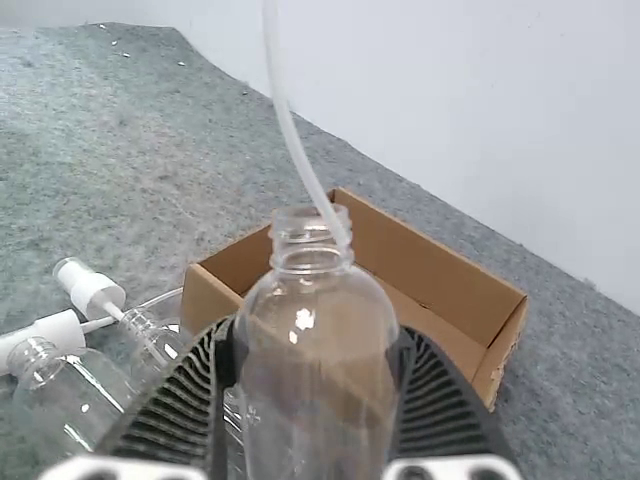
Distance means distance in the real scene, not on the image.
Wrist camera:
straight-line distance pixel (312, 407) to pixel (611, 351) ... 347 mm
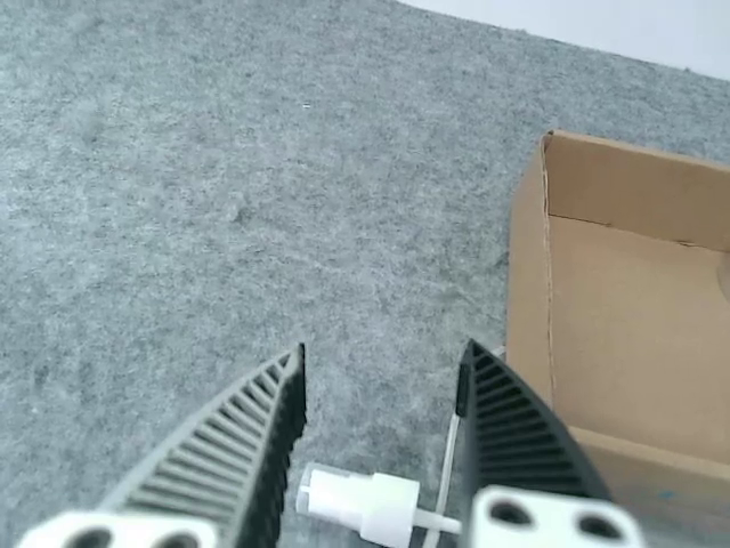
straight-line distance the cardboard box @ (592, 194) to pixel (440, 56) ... 189 mm
